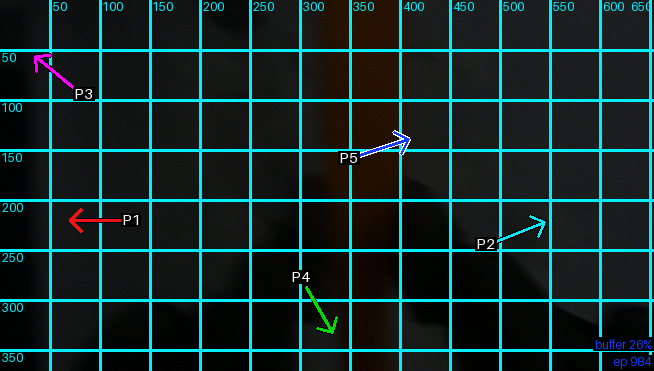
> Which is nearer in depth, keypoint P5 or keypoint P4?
Keypoint P4.
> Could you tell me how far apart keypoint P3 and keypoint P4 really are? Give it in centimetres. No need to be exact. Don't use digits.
Twenty-six centimetres.
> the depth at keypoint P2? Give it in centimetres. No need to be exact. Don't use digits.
Twenty centimetres.
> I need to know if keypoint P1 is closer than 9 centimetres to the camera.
No.
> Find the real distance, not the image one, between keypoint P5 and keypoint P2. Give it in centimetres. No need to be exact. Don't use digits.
Ten centimetres.
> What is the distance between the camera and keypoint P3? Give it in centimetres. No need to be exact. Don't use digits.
Twenty-two centimetres.
